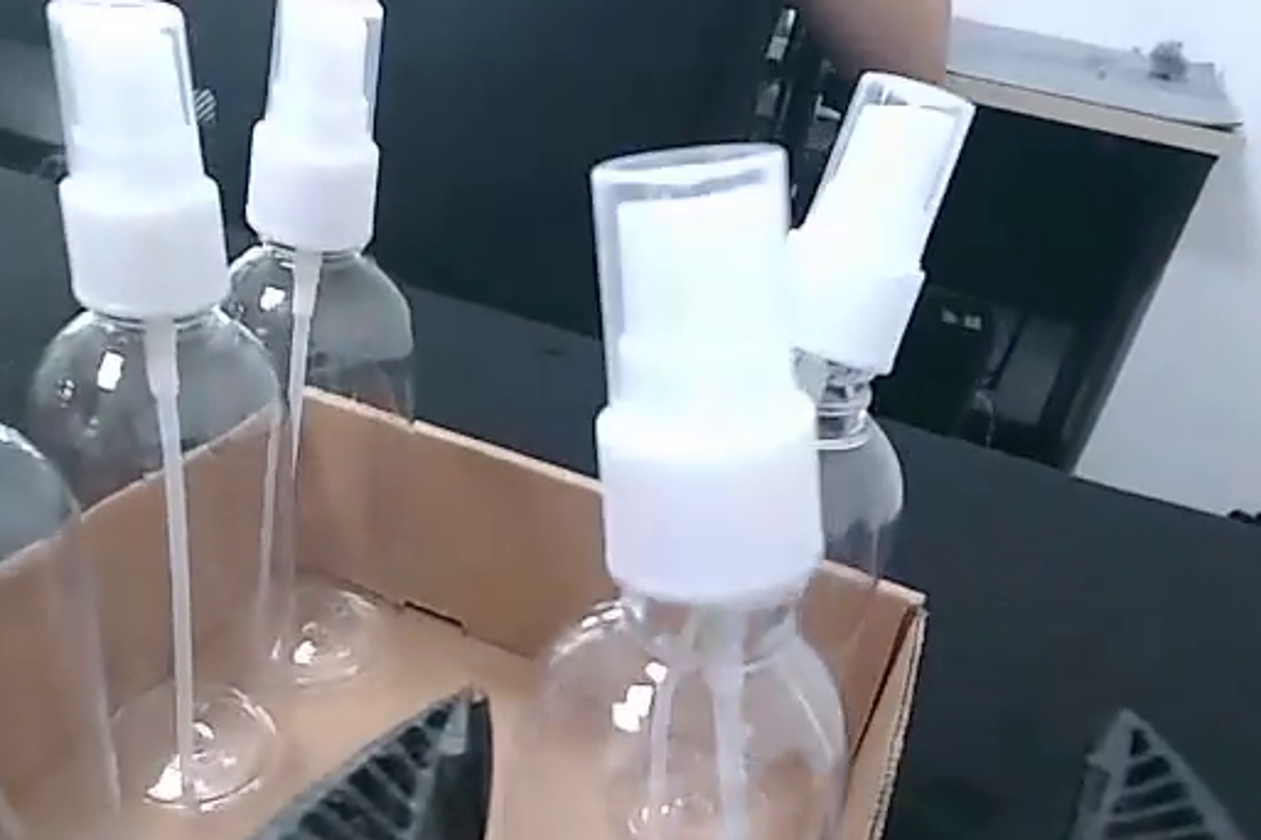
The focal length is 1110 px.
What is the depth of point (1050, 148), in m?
1.314
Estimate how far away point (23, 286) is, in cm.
37.0
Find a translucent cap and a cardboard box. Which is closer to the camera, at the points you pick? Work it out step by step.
Translucent cap: pixel (325, 23), depth ≈ 17.8 cm
Cardboard box: pixel (478, 536), depth ≈ 25.3 cm
Depths: 17.8 < 25.3
Closer: translucent cap
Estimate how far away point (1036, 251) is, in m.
1.378
